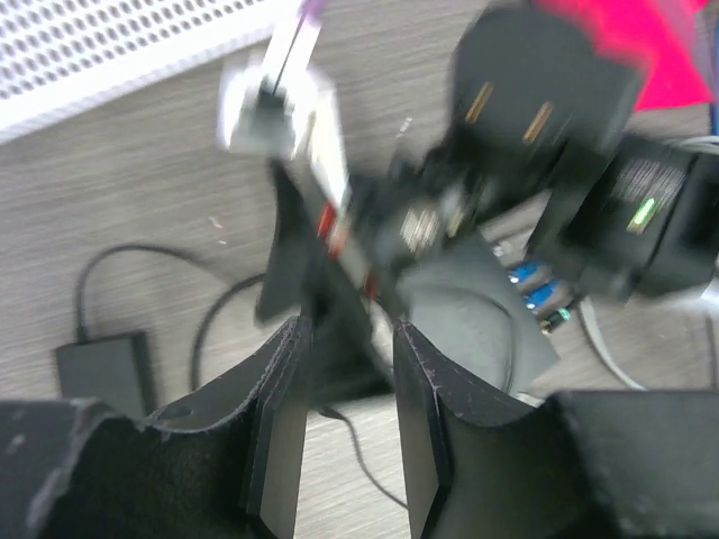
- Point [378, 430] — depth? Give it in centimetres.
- 39.9 centimeters
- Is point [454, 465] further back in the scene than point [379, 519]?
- no
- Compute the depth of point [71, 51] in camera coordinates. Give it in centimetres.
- 33.8 centimeters
